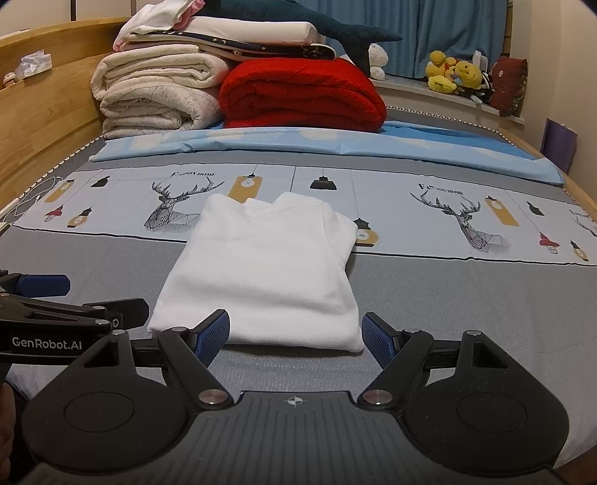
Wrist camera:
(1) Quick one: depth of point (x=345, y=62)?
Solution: approx. 881 mm
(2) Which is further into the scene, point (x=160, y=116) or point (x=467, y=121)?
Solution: point (x=467, y=121)
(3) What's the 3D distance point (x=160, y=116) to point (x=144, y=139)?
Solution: approx. 112 mm
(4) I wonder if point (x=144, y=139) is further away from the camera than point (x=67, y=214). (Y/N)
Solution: Y
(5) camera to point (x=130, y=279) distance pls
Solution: approx. 382 mm
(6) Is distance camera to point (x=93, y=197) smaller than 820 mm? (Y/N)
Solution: Y
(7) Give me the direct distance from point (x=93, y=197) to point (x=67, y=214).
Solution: approx. 87 mm
